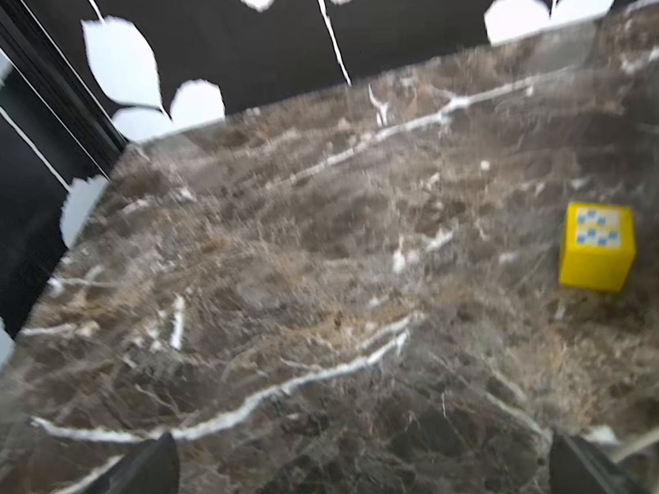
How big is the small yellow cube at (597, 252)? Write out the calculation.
Actual size ≈ 4.0 cm
Edges: (594, 289), (603, 205)
Size in pixels = √((603 − 594)² + (289 − 205)²) = 84 px
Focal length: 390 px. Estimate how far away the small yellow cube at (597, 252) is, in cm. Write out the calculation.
Distance = focal length × actual size / size in pixels = 390 × 4.0 / 84 = 18.6 cm
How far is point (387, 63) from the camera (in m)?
0.440
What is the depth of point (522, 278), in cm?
21.5
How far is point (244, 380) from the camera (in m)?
0.215
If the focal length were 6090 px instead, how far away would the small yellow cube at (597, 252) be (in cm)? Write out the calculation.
Distance = focal length × actual size / size in pixels = 6090 × 4.0 / 84 = 290.0 cm
